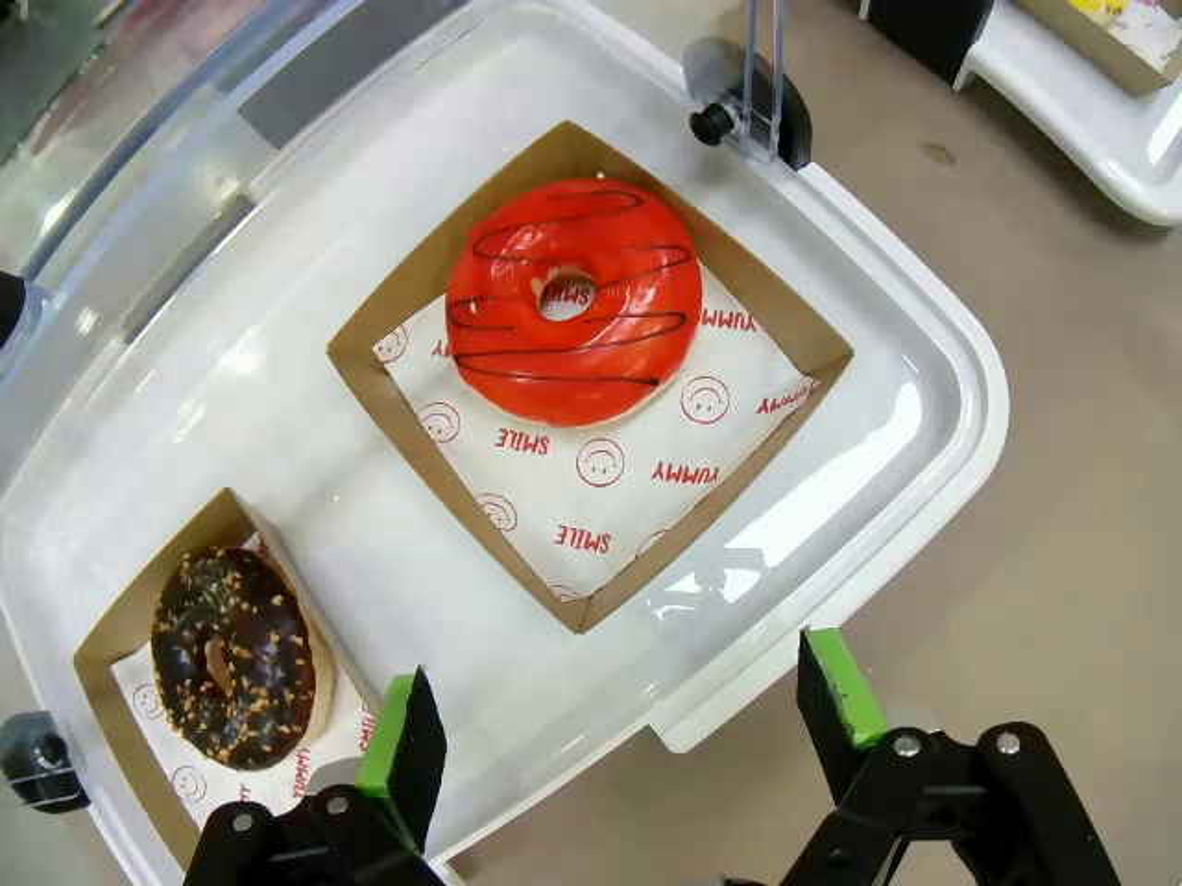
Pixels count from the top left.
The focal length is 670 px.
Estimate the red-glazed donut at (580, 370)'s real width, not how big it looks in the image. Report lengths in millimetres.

around 89 millimetres

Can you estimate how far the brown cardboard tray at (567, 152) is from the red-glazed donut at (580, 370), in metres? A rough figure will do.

around 0.09 metres

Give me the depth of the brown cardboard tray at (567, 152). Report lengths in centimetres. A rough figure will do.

around 24 centimetres

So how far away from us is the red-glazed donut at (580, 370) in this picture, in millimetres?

around 216 millimetres

